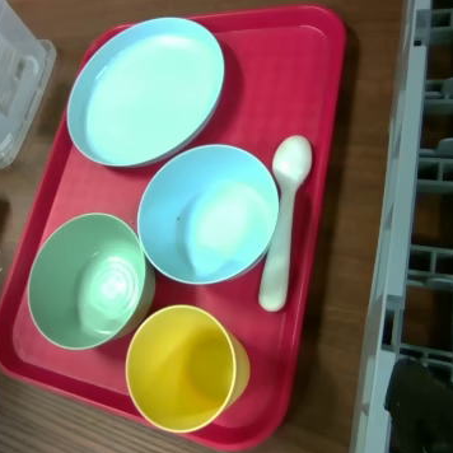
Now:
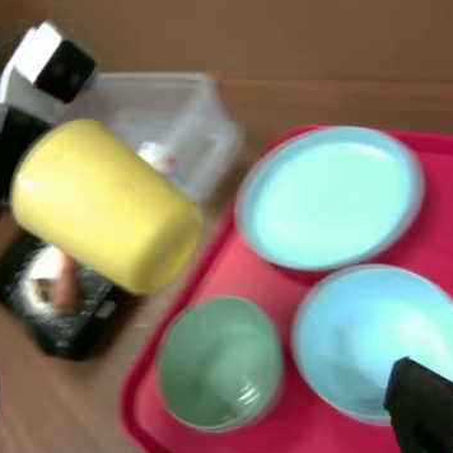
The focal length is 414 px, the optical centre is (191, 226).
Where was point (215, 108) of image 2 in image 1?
[15, 23]
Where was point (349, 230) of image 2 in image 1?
[174, 120]
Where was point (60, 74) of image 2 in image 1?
out of view
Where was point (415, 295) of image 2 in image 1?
[234, 158]
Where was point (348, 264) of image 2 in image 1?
[177, 150]
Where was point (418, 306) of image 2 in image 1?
[239, 167]
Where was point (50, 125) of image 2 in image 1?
out of view
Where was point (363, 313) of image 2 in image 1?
[198, 189]
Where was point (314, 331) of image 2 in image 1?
[158, 216]
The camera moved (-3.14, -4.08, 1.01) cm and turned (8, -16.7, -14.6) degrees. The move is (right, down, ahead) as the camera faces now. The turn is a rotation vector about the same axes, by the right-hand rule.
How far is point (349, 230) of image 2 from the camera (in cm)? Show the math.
Match in image 1: (174, 120)
Lens distortion: small
With the camera's turn undone = (174, 120) rotated by (-8, 16.7, 14.6) degrees = (315, 191)
Shift in y = 191 - 230 = -39 px
Pixels from centre = 191 - 226 = -35 px
Depth = (focal length * move down - pixels from centre * move ahead) / shift = (414 * (-4.08) - (-35) * 1.01) / (-39) = (-1689.12 - (-35.35)) / (-39) = -1653.77 / (-39) = 42.4 cm
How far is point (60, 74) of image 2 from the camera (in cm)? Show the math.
Match in image 1: out of view, so can't triangulate
Estimated depth: about 28.6 cm
